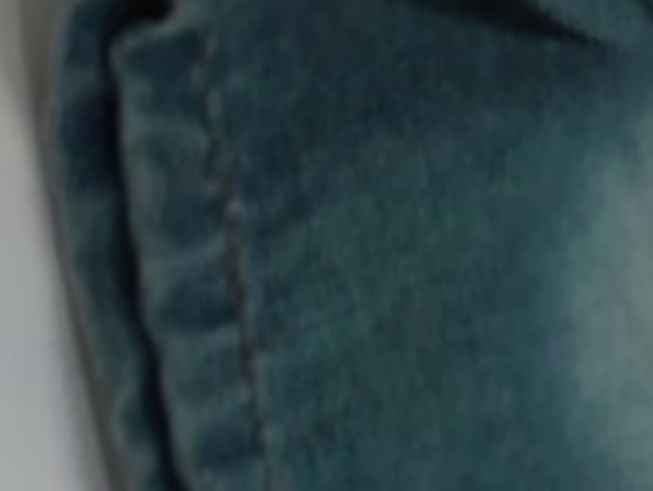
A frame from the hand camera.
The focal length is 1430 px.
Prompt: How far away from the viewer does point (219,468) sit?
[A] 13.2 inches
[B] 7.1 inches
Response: [B] 7.1 inches

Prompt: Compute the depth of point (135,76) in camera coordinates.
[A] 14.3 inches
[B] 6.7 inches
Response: [B] 6.7 inches

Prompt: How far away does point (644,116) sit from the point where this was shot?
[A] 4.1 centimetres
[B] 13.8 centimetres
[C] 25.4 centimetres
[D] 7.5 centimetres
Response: [C] 25.4 centimetres

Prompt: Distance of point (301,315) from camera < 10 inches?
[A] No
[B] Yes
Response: [B] Yes

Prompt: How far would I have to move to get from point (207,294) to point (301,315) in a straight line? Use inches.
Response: 0.7 inches

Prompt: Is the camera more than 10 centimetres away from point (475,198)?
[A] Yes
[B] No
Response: [A] Yes

